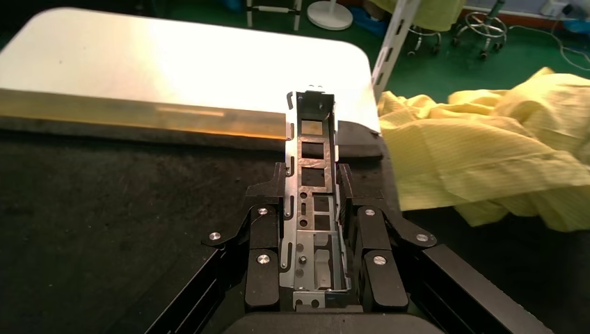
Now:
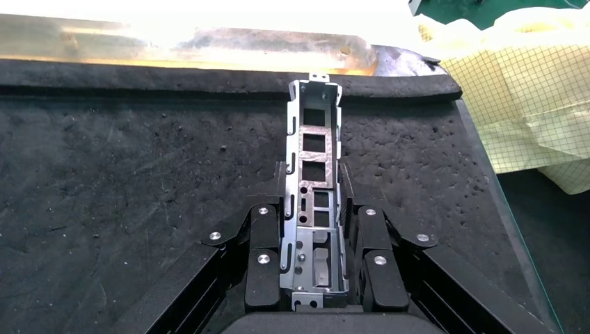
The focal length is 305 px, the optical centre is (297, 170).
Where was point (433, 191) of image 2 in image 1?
hidden
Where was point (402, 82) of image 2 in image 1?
[346, 148]
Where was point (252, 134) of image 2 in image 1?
[255, 173]
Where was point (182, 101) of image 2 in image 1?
[218, 152]
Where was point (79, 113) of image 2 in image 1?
[165, 156]
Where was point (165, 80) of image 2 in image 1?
[210, 140]
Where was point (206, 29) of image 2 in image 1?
[235, 110]
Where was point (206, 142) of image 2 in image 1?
[229, 176]
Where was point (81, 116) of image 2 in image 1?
[165, 157]
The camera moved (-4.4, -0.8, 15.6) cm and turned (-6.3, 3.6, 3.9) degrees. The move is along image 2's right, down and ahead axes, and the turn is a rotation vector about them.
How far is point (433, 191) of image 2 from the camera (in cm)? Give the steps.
In image 1: hidden, so can't triangulate
Depth by eye ≈ 19.7 cm
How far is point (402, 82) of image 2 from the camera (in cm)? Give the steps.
In image 1: (346, 148)
Lens distortion: small
Corrected for the turn = (346, 148) rotated by (6.3, -3.6, -3.9) degrees = (324, 112)
Disparity in x = 324 - 402 = -78 px
Pixels from centre = 324 - 297 = 27 px
Depth = (focal length × move right - pixels from centre × move ahead) / disparity = (305 × (-4.4) - 27 × 15.6) / (-78) = (-1342 - 421.2) / (-78) = -1763.2 / (-78) = 22.6 cm
